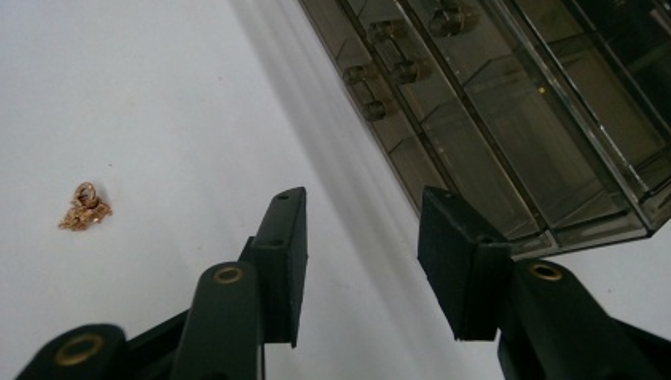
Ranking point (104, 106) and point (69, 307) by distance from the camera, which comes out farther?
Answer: point (104, 106)
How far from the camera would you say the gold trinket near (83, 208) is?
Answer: 15.1 cm
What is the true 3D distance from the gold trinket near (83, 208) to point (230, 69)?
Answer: 10.6 cm
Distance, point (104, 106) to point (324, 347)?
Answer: 16.1 cm
